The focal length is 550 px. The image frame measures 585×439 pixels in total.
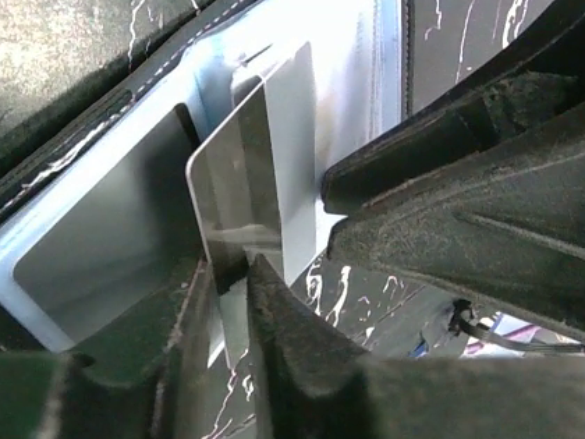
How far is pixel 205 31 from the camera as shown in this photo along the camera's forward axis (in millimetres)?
124

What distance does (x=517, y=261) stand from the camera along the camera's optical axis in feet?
0.496

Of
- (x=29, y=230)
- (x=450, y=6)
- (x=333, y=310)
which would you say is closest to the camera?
(x=29, y=230)

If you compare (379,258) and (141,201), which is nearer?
(141,201)

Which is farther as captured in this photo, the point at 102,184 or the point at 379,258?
the point at 379,258

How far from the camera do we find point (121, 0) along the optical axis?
10.8cm

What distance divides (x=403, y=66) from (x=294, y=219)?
0.074 metres

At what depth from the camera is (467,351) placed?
0.489 meters

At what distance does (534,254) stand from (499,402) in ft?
0.413

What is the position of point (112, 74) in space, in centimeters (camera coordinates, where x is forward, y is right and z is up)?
(11.4, -3.9, 3.1)

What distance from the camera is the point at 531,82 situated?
15.8cm

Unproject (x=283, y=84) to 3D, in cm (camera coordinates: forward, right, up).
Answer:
(13.7, -0.2, 3.4)

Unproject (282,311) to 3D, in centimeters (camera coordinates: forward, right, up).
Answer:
(10.1, -0.2, -1.7)

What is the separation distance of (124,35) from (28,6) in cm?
2.2

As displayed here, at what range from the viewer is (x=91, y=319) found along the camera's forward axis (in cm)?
13.1

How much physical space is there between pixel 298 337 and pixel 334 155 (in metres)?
0.100

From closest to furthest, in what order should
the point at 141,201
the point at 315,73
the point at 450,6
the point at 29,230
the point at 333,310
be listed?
the point at 29,230 < the point at 141,201 < the point at 315,73 < the point at 450,6 < the point at 333,310

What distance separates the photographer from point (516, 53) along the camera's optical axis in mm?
161

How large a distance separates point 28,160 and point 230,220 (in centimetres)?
5.1

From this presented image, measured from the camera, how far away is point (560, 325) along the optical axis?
14.9cm

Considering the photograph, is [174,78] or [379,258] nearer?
[174,78]

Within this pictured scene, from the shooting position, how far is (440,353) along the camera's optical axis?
1.422 feet

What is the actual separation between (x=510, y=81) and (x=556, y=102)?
15mm
